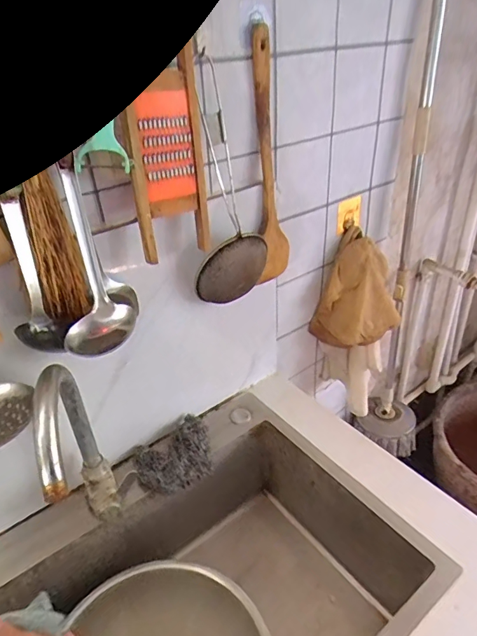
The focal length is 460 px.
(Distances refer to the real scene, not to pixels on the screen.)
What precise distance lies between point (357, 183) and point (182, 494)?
630 mm

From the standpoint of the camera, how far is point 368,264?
871mm

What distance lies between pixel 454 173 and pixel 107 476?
0.924 metres

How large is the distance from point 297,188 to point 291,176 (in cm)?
2.9

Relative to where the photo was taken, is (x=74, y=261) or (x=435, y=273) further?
(x=435, y=273)

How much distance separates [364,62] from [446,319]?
0.799 m

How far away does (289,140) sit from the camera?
694 millimetres

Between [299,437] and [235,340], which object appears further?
[235,340]

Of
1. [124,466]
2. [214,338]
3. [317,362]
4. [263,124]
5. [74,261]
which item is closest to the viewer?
[74,261]

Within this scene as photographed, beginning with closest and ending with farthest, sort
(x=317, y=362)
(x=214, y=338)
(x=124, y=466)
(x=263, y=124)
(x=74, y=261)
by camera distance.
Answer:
(x=74, y=261)
(x=263, y=124)
(x=124, y=466)
(x=214, y=338)
(x=317, y=362)

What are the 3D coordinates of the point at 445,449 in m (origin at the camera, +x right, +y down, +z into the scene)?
(0.563, 0.357, 1.250)

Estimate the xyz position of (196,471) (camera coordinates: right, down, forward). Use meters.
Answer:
(-0.067, 0.245, 0.733)

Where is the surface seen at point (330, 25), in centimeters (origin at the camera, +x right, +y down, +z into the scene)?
(12.8, -40.8, 64.0)

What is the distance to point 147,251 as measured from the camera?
58.3cm

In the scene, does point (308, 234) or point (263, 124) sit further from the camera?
point (308, 234)

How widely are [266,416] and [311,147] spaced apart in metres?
0.469

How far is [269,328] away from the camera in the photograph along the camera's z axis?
879mm

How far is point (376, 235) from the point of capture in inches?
38.43

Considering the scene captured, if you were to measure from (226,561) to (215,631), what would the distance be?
4.15 inches

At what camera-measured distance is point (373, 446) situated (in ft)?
2.541

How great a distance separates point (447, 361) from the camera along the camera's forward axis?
1418 millimetres

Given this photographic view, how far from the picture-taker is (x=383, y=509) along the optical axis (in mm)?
681

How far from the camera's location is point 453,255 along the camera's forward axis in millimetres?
1160
